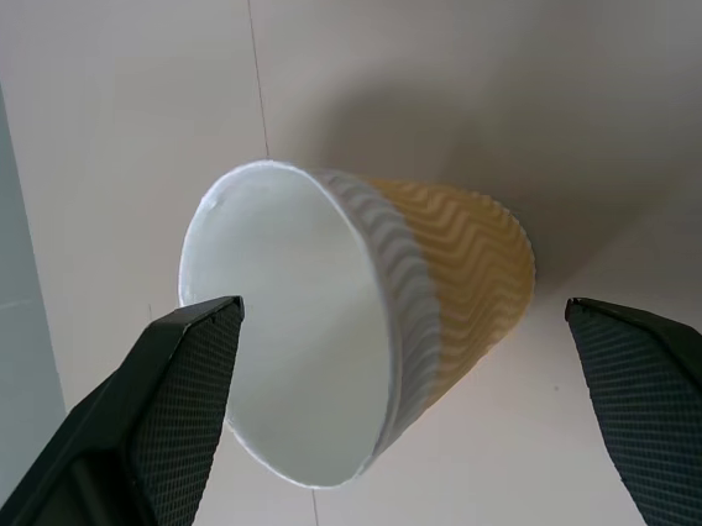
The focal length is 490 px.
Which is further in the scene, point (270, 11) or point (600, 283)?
point (270, 11)

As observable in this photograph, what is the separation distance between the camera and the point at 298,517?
0.944 feet

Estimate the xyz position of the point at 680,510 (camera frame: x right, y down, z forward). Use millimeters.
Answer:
(47, 36, 68)

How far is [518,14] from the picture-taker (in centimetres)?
15.5

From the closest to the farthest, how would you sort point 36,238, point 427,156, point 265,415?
point 265,415 < point 427,156 < point 36,238

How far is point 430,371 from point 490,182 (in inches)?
3.41

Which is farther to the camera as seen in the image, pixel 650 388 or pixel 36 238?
pixel 36 238

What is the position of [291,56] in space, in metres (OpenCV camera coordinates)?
(-0.028, -0.096, 0.227)

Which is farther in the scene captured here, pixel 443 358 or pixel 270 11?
pixel 270 11

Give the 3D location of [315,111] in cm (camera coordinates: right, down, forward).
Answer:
(-1.6, -6.9, 22.3)

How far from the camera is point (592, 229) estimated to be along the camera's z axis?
15.0 centimetres

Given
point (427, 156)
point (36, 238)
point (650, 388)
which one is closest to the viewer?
point (650, 388)

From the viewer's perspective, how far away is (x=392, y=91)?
19.2cm

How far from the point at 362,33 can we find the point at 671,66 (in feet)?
0.368

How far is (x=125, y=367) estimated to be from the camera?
0.066 metres

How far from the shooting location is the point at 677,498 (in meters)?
0.069

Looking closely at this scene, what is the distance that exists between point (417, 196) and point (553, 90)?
65 mm

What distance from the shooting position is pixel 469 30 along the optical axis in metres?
0.167

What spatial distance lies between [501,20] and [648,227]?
81 mm

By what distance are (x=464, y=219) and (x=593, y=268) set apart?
52 millimetres

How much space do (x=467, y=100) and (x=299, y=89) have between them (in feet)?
0.290

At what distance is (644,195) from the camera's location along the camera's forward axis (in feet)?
0.457

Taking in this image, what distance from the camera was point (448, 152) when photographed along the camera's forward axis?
180mm
